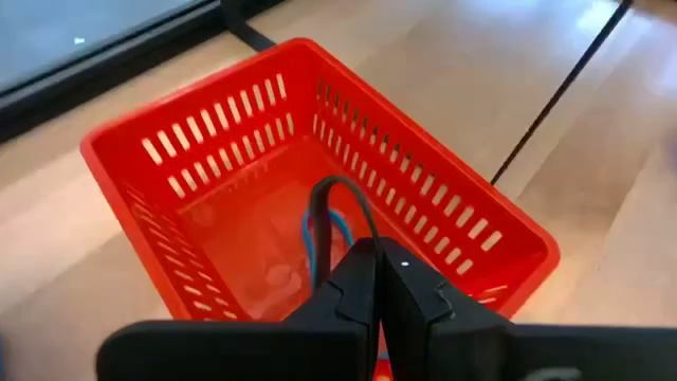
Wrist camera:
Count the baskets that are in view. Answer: There is one basket.
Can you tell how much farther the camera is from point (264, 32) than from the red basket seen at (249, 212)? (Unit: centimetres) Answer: 8.4
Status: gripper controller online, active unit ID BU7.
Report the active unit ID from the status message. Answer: The active unit ID is BU7.
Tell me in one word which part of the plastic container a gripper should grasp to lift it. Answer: Rim
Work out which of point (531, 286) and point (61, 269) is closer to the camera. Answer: point (531, 286)
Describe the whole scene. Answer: A red plastic basket with slotted sides sits on a light wooden surface. Black gripper fingers reach in from the bottom of the view, with a dark curved strip and a blue curved piece visible near their tips. A dark-framed object is in the upper left corner, and a thin black line crosses the wood on the right.
